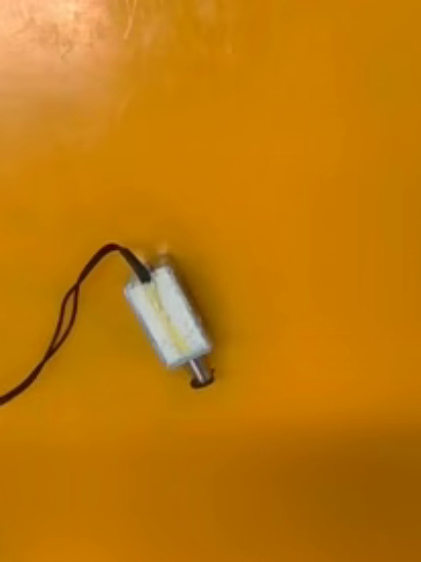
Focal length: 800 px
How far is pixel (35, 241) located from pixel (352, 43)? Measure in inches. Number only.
3.1

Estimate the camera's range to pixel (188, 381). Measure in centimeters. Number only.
18.1

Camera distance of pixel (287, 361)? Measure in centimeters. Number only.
17.9

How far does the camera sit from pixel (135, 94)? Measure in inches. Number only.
6.5

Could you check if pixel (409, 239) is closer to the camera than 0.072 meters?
No

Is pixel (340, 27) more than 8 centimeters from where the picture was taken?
Yes

